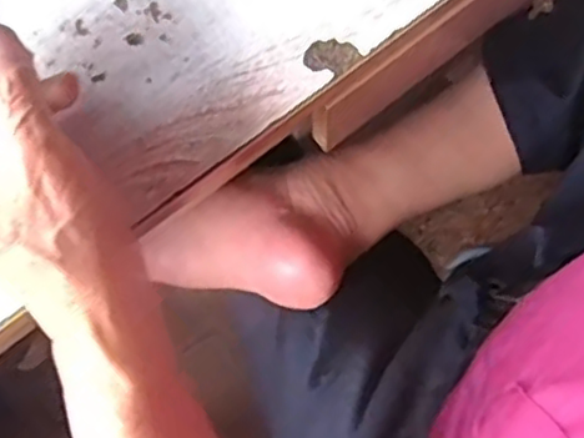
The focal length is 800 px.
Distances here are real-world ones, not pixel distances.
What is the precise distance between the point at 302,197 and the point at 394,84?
0.117m

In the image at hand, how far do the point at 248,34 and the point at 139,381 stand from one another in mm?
174

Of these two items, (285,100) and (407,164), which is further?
(407,164)

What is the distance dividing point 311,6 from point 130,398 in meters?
0.203

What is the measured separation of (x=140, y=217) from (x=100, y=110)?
0.185ft

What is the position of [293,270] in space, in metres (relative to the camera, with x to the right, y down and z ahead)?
(0.001, 0.034, 0.546)

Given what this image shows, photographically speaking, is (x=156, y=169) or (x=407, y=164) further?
(x=407, y=164)

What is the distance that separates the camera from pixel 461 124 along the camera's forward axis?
0.597 metres

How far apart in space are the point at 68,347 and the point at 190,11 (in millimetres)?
172

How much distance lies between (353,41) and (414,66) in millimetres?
97

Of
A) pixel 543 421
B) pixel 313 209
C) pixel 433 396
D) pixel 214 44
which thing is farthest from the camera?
pixel 313 209

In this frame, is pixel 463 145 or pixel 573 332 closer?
pixel 573 332

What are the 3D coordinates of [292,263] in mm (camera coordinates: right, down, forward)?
(1, 30, 546)

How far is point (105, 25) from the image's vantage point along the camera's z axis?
393mm

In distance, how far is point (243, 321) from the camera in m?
0.617

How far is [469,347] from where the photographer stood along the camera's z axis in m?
0.491

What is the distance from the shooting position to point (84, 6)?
395mm

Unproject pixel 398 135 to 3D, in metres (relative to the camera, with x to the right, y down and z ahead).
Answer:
(0.081, -0.063, 0.603)

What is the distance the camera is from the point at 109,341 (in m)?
0.319

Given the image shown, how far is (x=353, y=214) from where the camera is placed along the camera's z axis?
556 millimetres

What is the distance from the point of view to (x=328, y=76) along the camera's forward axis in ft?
1.273

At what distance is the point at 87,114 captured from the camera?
0.387m

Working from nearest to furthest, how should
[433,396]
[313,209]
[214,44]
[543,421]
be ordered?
[543,421] → [214,44] → [433,396] → [313,209]
